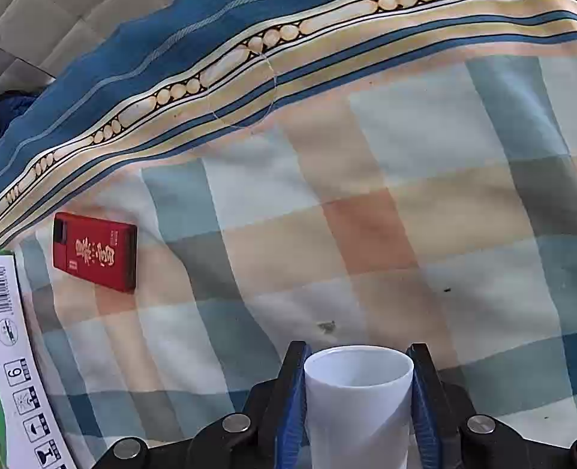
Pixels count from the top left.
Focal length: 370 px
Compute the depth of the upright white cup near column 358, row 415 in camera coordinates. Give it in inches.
3.3

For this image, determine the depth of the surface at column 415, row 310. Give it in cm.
12.7

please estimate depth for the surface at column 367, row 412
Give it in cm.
8.4

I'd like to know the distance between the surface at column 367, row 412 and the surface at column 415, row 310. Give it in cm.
5.4

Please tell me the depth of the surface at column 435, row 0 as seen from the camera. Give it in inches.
4.2

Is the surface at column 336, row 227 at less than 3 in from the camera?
Nope

